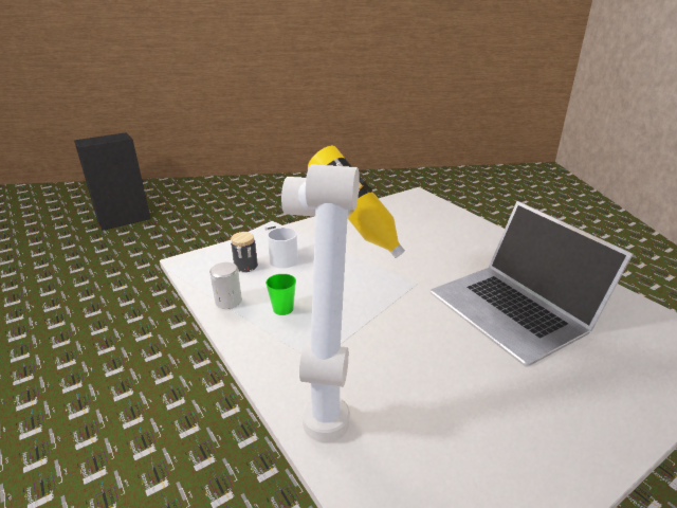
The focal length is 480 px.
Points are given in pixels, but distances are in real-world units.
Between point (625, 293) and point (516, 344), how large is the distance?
0.46 m

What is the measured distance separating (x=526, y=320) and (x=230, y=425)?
1402 mm

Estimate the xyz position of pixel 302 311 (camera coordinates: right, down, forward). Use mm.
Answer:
(-98, 156, 1309)

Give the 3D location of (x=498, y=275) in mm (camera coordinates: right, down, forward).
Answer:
(482, 65, 1435)

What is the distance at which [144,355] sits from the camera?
2.49m

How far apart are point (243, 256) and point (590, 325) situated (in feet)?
3.19

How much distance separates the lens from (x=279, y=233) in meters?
1.53

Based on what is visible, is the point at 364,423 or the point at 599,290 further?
the point at 599,290

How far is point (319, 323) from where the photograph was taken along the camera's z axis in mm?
858

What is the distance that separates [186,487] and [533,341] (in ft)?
4.67

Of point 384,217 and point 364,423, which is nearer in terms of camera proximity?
point 364,423

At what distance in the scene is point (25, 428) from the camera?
6.906 ft

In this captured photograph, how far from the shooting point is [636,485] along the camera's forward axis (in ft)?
2.86

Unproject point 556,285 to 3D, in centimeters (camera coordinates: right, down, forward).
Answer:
(59.3, 8.5, 129.1)

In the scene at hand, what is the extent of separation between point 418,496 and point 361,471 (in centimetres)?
11.2

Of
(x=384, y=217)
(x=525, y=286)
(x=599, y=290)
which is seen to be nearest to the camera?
(x=384, y=217)

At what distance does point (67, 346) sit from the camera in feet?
8.38

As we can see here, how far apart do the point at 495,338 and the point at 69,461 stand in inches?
69.52

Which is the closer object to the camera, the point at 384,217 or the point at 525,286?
the point at 384,217

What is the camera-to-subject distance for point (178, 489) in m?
1.85

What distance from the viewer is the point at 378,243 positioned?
1122 mm

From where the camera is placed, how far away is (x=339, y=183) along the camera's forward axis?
789 mm

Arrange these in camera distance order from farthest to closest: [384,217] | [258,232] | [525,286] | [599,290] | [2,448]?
[2,448], [258,232], [525,286], [599,290], [384,217]
